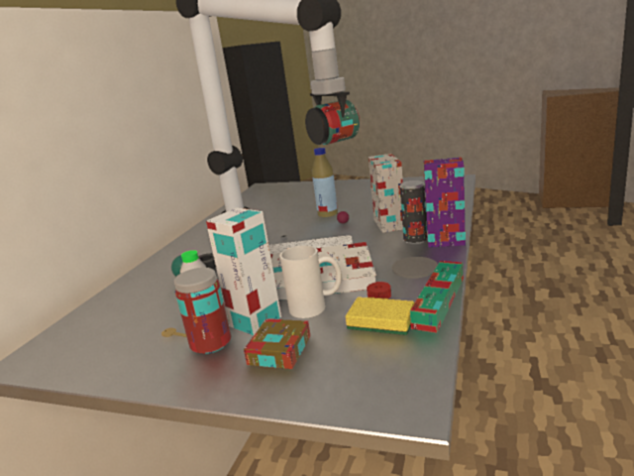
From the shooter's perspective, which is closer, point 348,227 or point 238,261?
point 238,261

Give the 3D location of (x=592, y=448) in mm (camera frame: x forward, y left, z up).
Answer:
(1582, -882, -673)

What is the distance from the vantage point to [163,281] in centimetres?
109.3

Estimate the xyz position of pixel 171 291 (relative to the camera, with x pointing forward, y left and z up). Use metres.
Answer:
(1.040, 0.305, -0.111)

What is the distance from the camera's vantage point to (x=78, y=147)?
3.531 feet

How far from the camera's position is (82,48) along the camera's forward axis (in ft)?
3.567

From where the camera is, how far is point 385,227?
1186 millimetres

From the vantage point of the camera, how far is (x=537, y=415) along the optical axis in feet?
5.727

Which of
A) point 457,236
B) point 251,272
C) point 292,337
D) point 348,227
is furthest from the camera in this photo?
point 348,227

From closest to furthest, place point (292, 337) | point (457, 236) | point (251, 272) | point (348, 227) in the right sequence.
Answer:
point (292, 337) → point (251, 272) → point (457, 236) → point (348, 227)

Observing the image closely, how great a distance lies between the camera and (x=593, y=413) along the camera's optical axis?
1.720 metres

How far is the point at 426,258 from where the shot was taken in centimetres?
101.8

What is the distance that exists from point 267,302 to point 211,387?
0.180m

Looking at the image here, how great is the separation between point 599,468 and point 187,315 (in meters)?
1.421

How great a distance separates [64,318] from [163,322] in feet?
0.749

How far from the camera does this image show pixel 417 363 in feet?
2.322

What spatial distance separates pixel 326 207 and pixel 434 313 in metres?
0.634

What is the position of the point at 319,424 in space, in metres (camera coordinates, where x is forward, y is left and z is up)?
(0.619, -0.003, -0.234)

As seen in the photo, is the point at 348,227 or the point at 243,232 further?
the point at 348,227

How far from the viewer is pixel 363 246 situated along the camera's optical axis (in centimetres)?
105.9

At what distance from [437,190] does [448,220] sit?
0.230 feet

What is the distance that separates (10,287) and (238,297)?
1.486ft
